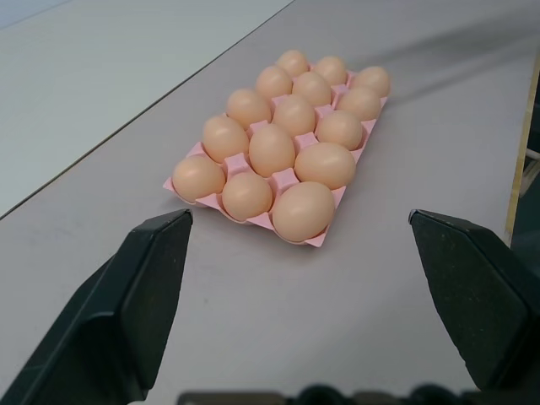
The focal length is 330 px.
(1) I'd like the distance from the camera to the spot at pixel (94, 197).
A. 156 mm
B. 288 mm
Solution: B
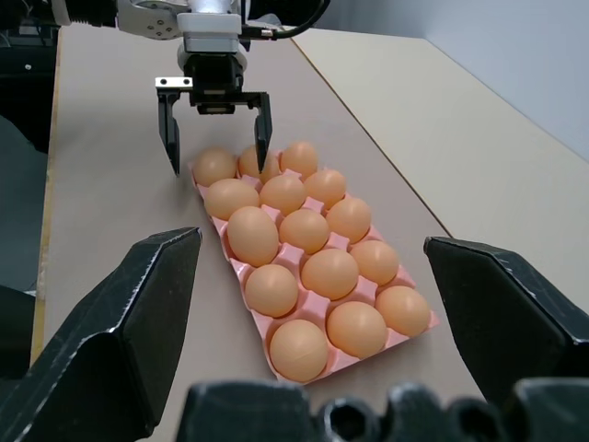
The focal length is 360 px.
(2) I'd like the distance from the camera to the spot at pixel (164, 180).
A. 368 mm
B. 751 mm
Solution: A
